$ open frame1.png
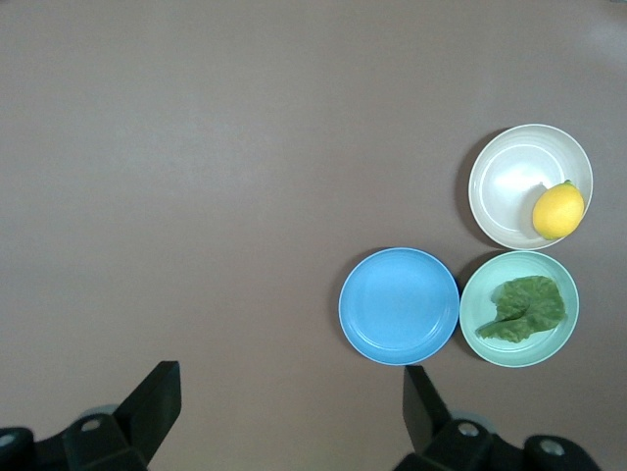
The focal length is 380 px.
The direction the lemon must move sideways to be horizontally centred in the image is left.
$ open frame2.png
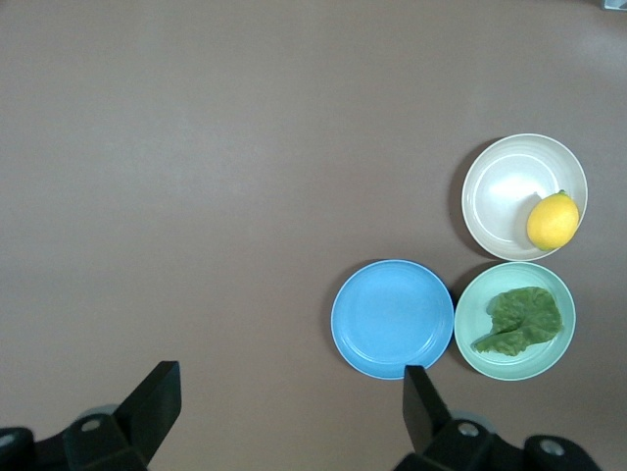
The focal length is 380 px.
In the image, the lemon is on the right.
